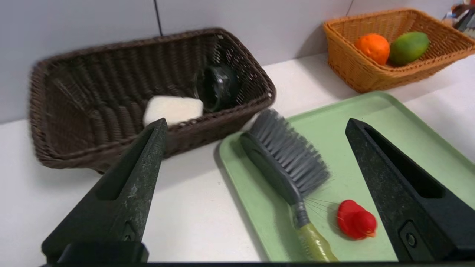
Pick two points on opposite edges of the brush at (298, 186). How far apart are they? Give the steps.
True span ≈ 7.3 cm
Edge pixels: (282, 197), (327, 170)
Apparent span = sqrt((327 - 282)^2 + (197 - 170)^2) = 52 px
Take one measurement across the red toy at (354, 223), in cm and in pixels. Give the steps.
True span ≈ 4.1 cm
Edge pixels: (346, 235), (365, 209)
Apparent span = sqrt((365 - 346)^2 + (235 - 209)^2) = 32 px
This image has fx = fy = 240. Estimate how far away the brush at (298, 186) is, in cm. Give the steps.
Distance from the camera = focal length * true span / apparent span = 240 * 7.3 / 52 = 33.7 cm
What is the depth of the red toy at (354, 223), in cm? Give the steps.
Distance from the camera = focal length * true span / apparent span = 240 * 4.1 / 32 = 30.7 cm
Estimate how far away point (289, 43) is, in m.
0.522
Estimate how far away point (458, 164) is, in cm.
39.0
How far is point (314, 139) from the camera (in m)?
0.406
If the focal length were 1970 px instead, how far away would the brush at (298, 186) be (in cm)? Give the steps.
Distance from the camera = focal length * true span / apparent span = 1970 * 7.3 / 52 = 276.6 cm
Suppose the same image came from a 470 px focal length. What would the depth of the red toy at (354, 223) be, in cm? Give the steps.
Distance from the camera = focal length * true span / apparent span = 470 * 4.1 / 32 = 60.2 cm
